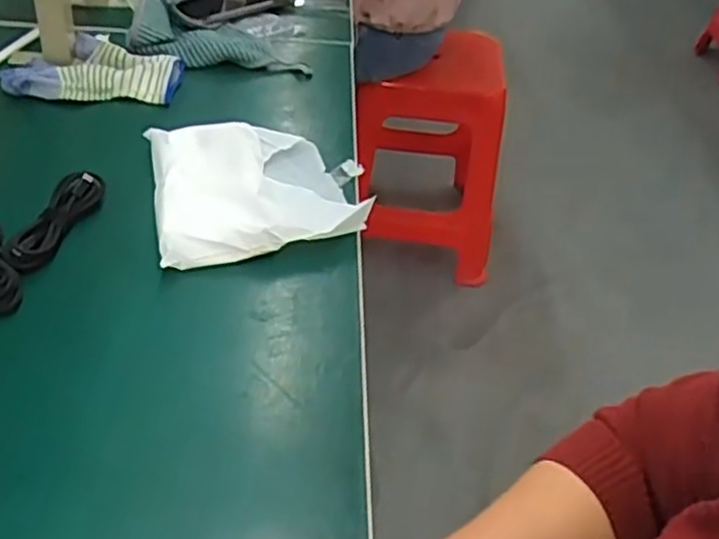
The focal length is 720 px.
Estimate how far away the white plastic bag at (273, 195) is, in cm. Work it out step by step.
Edges: (155, 226), (374, 198)
Physical size ≈ 19.2 cm
Size in the image = √((374 - 155)² + (226 - 198)²) = 221 px
Depth = focal length × physical size / size in the image = 720 × 19.2 / 221 = 62.6 cm
